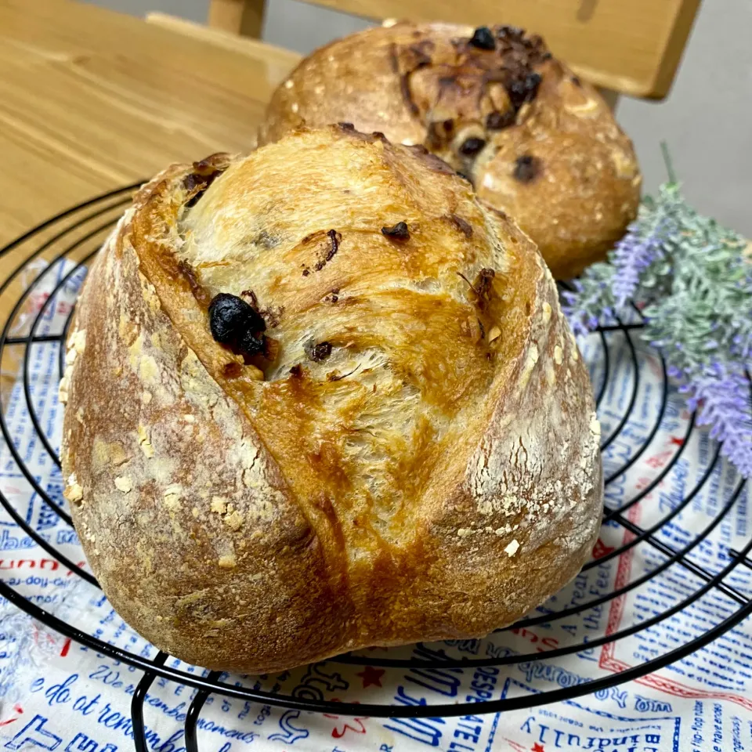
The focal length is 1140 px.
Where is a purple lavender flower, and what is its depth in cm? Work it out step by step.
Position in the image: (635, 258)
Opposite edges: (616, 304), (664, 217)
Apparent span = sqrt((664 - 616)**2 + (304 - 217)**2) = 99 px
Real span ~ 3.9 cm
Distance = focal length * real span / apparent span = 1140 * 3.9 / 99 = 44.9 cm
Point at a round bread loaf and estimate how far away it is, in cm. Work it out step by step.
Position in the image: (323, 409)
Opposite edges: (92, 276), (585, 558)
Apparent span = sqrt((585 - 92)**2 + (558 - 276)**2) = 568 px
Real span ~ 16.2 cm
Distance = focal length * real span / apparent span = 1140 * 16.2 / 568 = 32.5 cm
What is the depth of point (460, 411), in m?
0.33
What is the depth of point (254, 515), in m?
0.31
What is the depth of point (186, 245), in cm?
33.8
